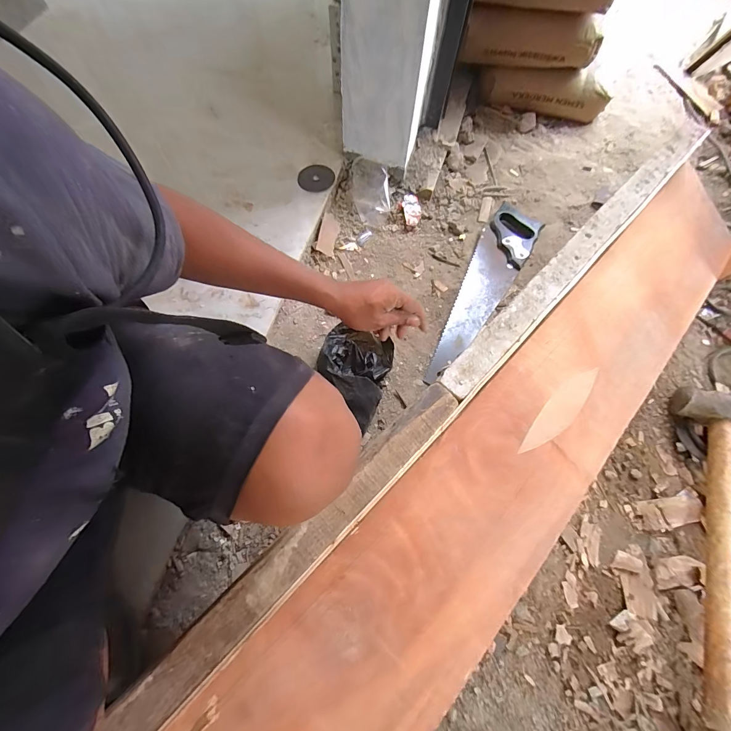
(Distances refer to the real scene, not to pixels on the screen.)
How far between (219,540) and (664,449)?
2.716 feet

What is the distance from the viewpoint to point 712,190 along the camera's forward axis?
0.98m

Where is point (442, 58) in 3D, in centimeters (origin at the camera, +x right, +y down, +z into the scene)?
(17.4, -69.7, 78.3)

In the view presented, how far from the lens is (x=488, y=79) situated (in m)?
1.01

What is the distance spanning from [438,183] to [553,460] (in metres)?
0.72

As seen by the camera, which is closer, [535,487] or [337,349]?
[535,487]

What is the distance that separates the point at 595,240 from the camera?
61.5cm

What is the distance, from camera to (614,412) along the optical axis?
0.60m

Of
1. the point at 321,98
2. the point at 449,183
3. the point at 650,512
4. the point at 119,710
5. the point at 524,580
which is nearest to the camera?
the point at 119,710

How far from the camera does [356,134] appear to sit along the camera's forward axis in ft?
2.66

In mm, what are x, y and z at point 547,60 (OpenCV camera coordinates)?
(515, -866, 978)

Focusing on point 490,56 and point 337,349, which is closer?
point 337,349

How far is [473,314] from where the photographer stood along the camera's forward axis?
2.449ft

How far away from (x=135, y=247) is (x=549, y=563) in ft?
2.31

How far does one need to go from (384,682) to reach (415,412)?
0.33m

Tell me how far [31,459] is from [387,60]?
84.5 centimetres

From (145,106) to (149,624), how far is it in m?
1.15

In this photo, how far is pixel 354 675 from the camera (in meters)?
0.42

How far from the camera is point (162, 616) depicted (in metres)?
0.52

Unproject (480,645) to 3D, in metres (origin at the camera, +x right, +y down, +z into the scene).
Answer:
(0.153, 0.372, 0.459)

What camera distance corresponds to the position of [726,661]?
46.6cm

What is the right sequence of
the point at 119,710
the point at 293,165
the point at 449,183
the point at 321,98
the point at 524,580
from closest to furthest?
the point at 119,710 → the point at 524,580 → the point at 293,165 → the point at 449,183 → the point at 321,98

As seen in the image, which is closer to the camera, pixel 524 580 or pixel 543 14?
pixel 524 580
